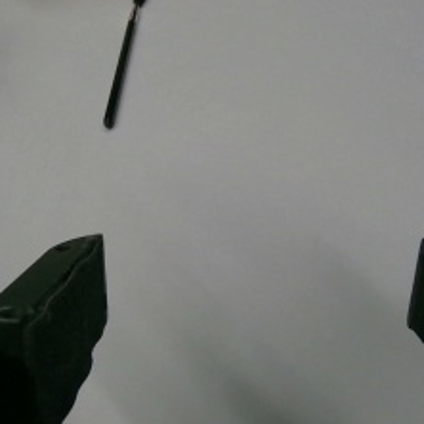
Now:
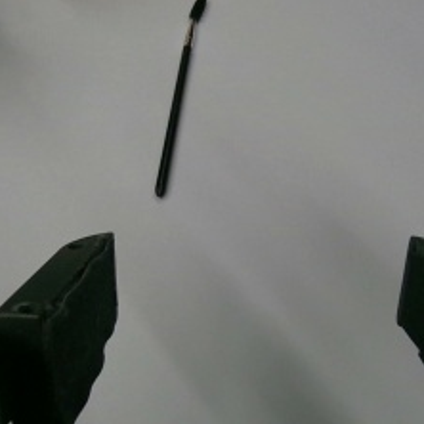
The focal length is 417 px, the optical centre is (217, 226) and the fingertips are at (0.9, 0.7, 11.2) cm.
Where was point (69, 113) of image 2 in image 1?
[26, 78]
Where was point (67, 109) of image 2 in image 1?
[25, 76]
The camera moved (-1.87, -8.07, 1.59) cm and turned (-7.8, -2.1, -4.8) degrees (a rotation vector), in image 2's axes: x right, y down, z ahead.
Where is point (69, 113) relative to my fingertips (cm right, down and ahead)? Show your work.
Match in image 1: (26, 78)
Lens distortion: small
Corrected for the turn = (26, 78) rotated by (7.8, 2.1, 4.8) degrees = (49, -3)
Shift in y = -3 - 113 = -116 px
Pixels from centre = -3 - 226 = -229 px
Depth = (focal length × move down - pixels from centre × move ahead) / shift = (417 × (-8.07) - (-229) × 1.59) / (-116) = (-3365.19 - (-364.11)) / (-116) = -3001.08 / (-116) = 25.9 cm
Right of the camera = (x - centre x) × depth / focal length = (69 - 217) × 25.9 / 417 = -9.2 cm
Down from the camera = (y - centre y) × depth / focal length = (113 - 226) × 25.9 / 417 = -7.0 cm
From the fingertips = (right, down, depth) - fingertips = (-9.2, -7.0, 25.9) - (0.9, 0.7, 11.2) = (-10.1, -7.7, 14.7) cm
Would the fingertips close on that exact spot? no
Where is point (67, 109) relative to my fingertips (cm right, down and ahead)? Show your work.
Match in image 1: (25, 76)
Lens distortion: small
Corrected for the turn = (25, 76) rotated by (7.8, 2.1, 4.8) degrees = (48, -5)
Shift in y = -5 - 109 = -114 px
Pixels from centre = -5 - 226 = -231 px
Depth = (focal length × move down - pixels from centre × move ahead) / shift = (417 × (-8.07) - (-231) × 1.59) / (-114) = (-3365.19 - (-367.29)) / (-114) = -2997.9 / (-114) = 26.3 cm
Right of the camera = (x - centre x) × depth / focal length = (67 - 217) × 26.3 / 417 = -9.5 cm
Down from the camera = (y - centre y) × depth / focal length = (109 - 226) × 26.3 / 417 = -7.4 cm
From the fingertips = (right, down, depth) - fingertips = (-9.5, -7.4, 26.3) - (0.9, 0.7, 11.2) = (-10.4, -8.1, 15.1) cm
Would the fingertips close on that exact spot? no
